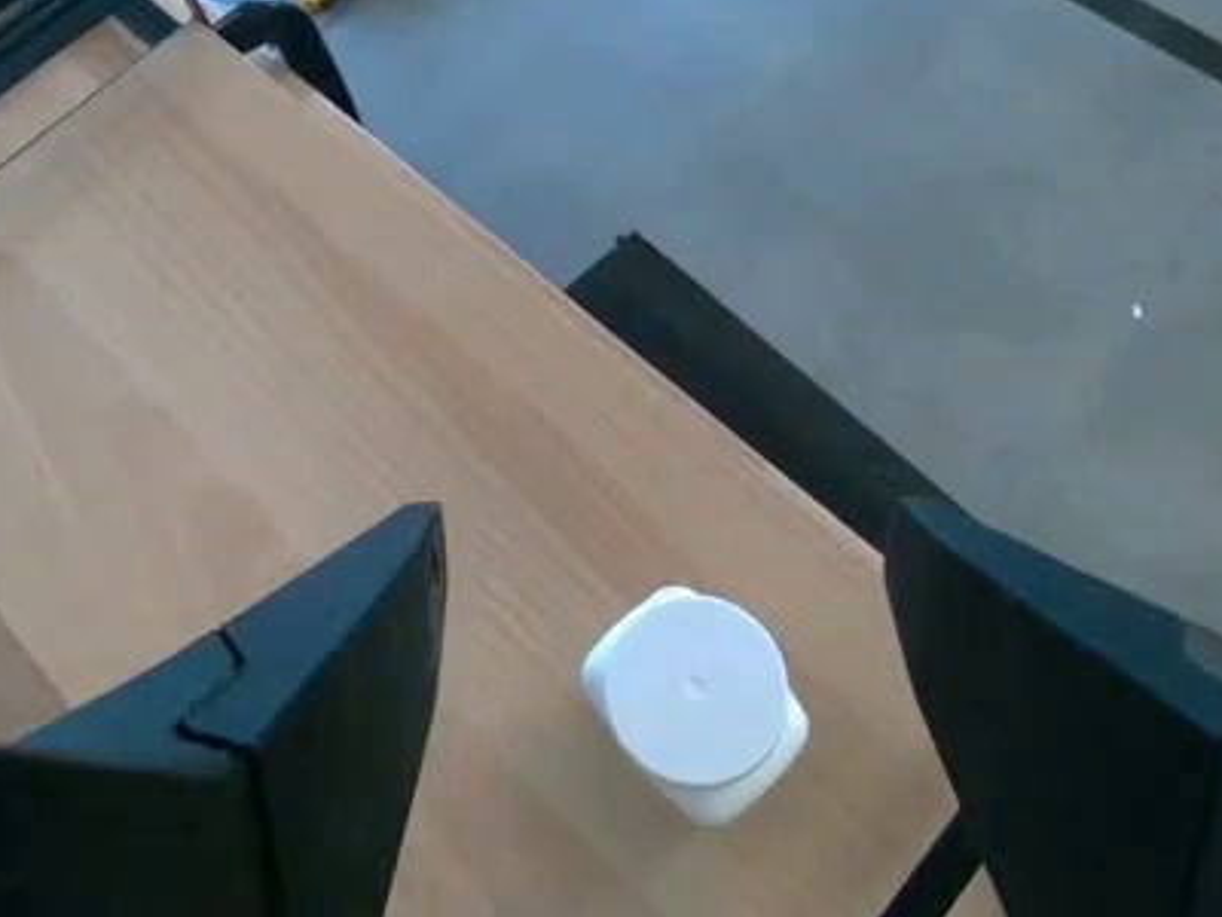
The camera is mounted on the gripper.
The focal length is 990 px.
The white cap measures 4 centimeters across.
